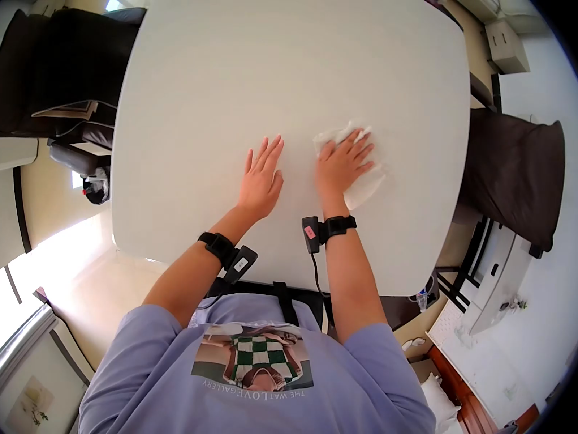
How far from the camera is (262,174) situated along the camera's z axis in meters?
0.385

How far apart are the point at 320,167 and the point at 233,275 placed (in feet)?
0.871

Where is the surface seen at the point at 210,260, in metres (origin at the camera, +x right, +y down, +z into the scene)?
(-0.123, 0.070, 0.330)

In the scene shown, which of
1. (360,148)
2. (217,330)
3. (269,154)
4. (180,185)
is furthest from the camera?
(180,185)

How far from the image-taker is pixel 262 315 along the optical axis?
1.298 ft

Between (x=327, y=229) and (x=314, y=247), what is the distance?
4.1 centimetres

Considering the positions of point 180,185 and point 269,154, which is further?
point 180,185

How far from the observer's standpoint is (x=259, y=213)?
39.8cm

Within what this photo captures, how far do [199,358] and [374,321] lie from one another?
0.828 feet

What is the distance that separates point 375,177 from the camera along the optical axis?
1.578 feet

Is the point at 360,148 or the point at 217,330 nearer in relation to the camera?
the point at 217,330

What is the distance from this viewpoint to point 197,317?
400 millimetres

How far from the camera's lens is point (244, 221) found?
38.0cm

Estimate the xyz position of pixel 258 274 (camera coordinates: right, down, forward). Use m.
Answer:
(-0.076, 0.145, 0.542)

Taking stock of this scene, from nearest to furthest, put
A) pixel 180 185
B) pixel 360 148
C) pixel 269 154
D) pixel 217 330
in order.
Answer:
pixel 217 330 → pixel 269 154 → pixel 360 148 → pixel 180 185

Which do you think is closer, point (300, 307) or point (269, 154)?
point (269, 154)

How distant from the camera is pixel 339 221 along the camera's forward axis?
40.0cm

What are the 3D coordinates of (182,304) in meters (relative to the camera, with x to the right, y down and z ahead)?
(-0.154, 0.130, 0.280)

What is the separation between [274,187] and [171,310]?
269 millimetres

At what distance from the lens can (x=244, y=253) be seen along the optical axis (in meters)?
0.368

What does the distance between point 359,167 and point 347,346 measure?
36.1 cm

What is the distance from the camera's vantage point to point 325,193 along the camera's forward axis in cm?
43.5

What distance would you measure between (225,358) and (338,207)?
1.101 feet
